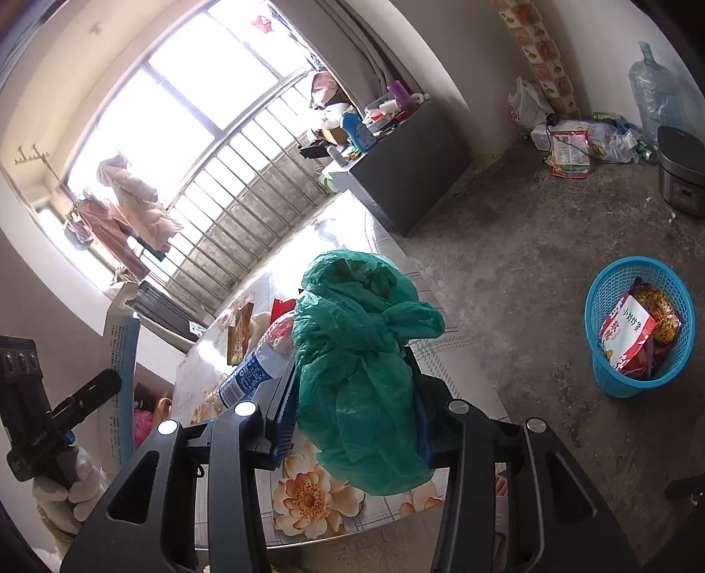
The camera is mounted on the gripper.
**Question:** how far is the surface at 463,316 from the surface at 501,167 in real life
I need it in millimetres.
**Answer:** 804 mm

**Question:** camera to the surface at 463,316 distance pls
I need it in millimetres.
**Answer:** 782 mm

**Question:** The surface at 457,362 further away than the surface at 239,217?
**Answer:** No

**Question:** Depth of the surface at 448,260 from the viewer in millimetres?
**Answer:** 959 mm

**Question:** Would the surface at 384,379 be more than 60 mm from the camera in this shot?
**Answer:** Yes

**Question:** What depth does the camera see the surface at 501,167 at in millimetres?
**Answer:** 1043 mm

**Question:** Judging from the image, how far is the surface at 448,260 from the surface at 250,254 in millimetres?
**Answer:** 2087 mm

